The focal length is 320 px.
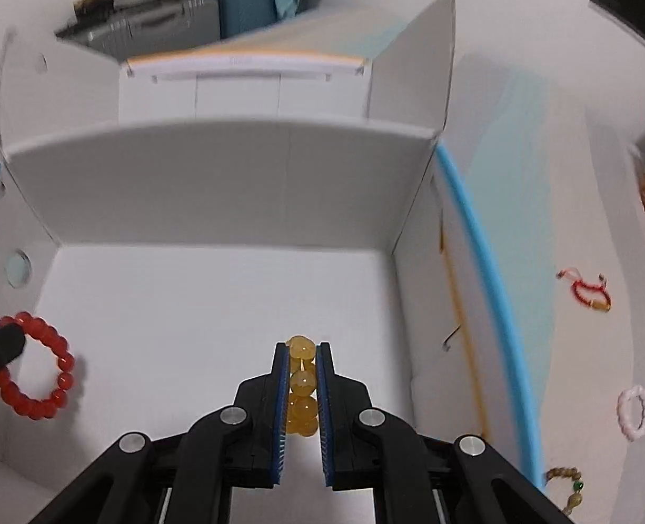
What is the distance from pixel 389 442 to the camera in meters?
0.065

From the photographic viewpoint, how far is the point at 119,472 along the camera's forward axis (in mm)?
47

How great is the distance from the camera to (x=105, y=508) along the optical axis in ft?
0.122

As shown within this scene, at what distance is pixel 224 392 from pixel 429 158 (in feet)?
0.670

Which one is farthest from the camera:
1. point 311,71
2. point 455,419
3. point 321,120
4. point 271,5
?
point 271,5

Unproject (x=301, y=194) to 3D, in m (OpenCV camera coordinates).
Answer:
(-0.014, -0.047, 0.222)

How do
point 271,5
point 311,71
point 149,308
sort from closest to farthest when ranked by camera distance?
point 149,308, point 311,71, point 271,5

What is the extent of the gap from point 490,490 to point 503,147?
22.81 inches

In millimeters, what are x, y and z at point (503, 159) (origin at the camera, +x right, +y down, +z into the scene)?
(298, -170, 454)

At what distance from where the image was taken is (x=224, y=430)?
0.066 meters

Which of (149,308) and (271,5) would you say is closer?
(149,308)

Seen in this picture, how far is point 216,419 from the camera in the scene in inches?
2.75

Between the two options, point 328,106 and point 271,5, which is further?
point 271,5

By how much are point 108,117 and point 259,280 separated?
0.313m

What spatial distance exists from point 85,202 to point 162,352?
13.7 centimetres

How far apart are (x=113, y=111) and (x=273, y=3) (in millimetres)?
857

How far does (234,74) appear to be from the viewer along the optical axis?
352 millimetres

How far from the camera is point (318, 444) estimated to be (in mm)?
182

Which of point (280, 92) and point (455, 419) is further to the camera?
point (280, 92)

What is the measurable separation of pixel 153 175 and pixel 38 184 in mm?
113

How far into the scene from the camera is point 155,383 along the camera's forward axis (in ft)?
0.628

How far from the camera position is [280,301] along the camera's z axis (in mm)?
240

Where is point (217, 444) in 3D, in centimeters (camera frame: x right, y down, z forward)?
(-2.3, 4.1, 6.1)
